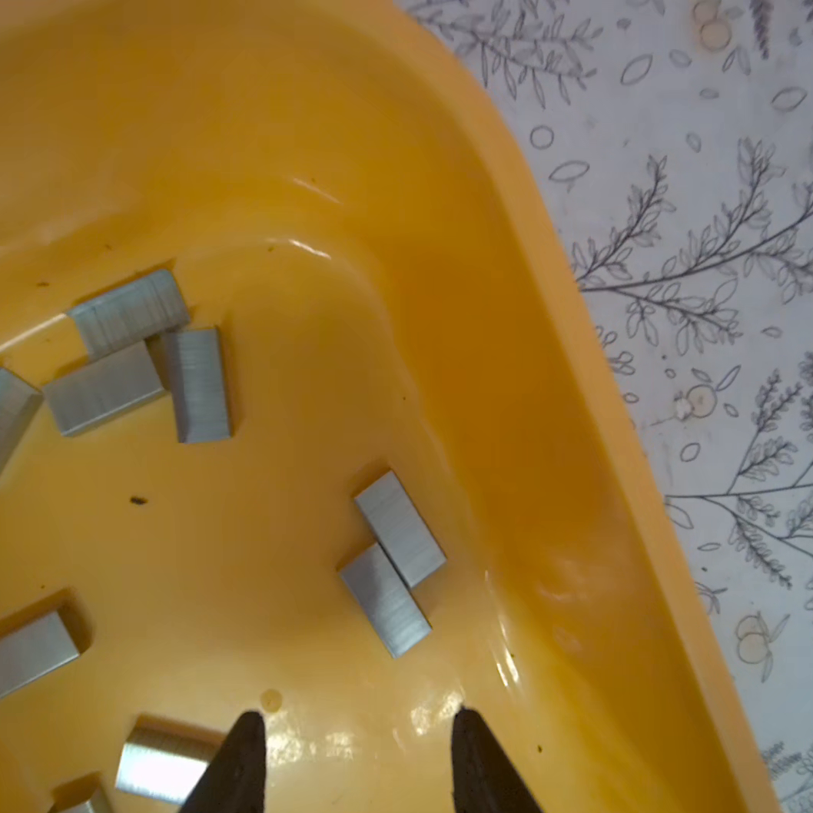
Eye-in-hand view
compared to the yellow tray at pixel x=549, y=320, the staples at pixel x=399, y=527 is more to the left in this shot.
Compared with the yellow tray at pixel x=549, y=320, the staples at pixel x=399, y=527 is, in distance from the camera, farther.
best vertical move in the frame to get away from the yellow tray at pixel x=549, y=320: down
